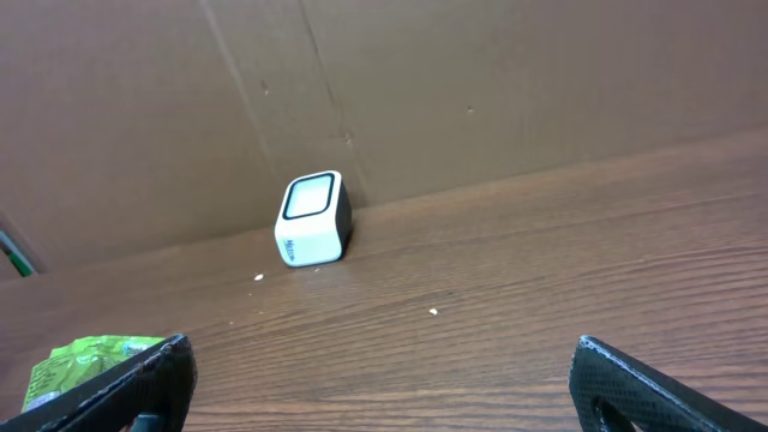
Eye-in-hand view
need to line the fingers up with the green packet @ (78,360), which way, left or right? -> Left
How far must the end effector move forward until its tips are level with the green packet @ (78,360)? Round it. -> 8 inches
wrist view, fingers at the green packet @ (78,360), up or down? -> Down
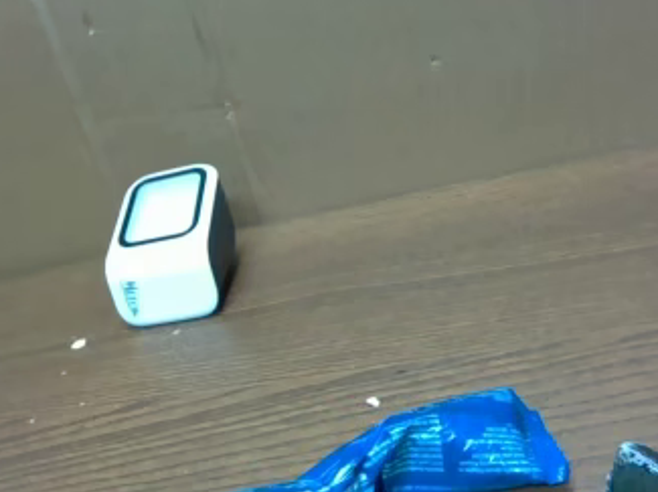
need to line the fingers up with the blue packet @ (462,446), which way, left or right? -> Right
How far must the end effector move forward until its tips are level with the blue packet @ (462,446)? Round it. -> 6 inches
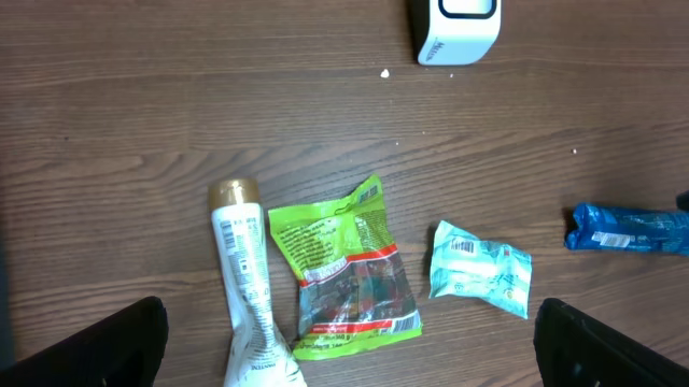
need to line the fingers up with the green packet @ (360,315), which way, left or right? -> Right
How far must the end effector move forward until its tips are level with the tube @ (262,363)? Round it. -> 5 inches
